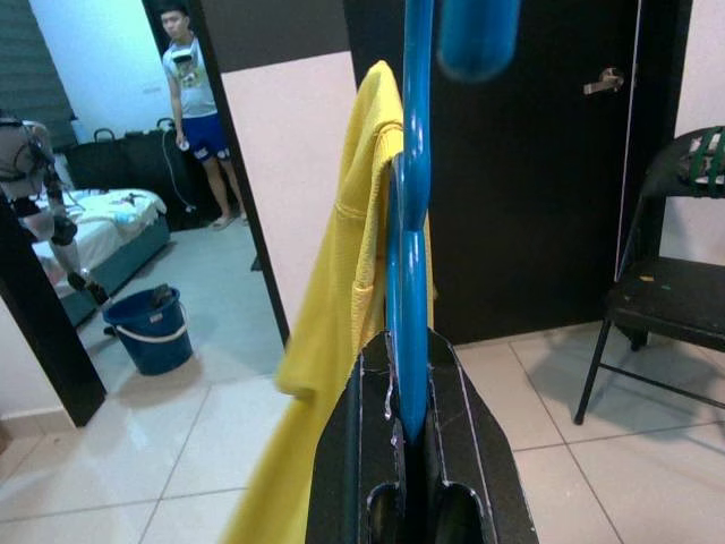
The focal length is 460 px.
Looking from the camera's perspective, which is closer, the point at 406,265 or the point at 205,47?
the point at 406,265

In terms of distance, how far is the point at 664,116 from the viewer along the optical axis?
1.05 metres

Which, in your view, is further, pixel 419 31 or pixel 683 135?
pixel 683 135

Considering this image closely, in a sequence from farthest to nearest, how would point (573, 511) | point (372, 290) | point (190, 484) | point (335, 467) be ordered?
point (190, 484) > point (573, 511) > point (372, 290) > point (335, 467)

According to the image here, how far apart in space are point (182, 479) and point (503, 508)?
123.2 cm

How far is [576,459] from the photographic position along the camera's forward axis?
100.0cm

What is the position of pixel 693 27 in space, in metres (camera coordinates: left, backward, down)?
(-0.708, -0.976, -0.519)

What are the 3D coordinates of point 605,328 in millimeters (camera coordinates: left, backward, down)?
(-567, -1066, 138)

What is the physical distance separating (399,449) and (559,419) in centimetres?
117.9

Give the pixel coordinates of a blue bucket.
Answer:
[153, 330]

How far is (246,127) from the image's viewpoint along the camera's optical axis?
1.04 m

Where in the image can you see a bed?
[107, 232]

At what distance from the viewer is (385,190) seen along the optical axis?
0.362 feet

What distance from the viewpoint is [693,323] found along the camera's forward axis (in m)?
0.87

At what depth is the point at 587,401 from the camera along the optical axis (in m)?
1.07

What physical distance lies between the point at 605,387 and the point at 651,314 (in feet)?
1.08

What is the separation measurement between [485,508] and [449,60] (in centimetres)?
6.5

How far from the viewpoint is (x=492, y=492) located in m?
0.06

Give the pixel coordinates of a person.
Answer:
(194,115)

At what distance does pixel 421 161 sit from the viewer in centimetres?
8.0
